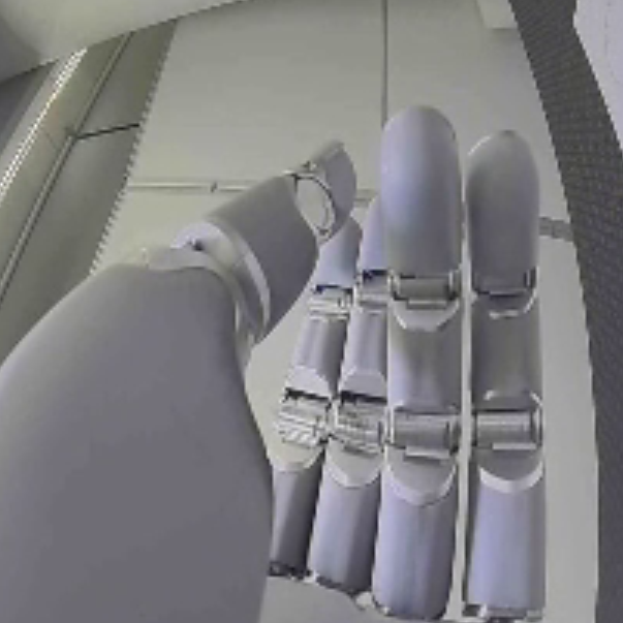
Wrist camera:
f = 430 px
How far into the scene is point (392,85), counting from the camera, in meters? -> 1.40 metres.
What's the distance to point (512,63) from the camera position, in meters? -> 1.41 metres.
Guess how far point (308,100) is from the lens. Give it in meters. -> 1.39 metres.
Estimate depth: point (237,60). Give it in meters. -> 1.51 metres.
Relative to the camera, is point (23,184) farther off than point (23,29)? Answer yes or no. -> Yes.
How far does the camera sit from point (531,1), in meters? -> 0.44 metres.
Give an estimate of the distance between point (308,100) and point (512,63). Give it in meters. -> 0.78 metres.
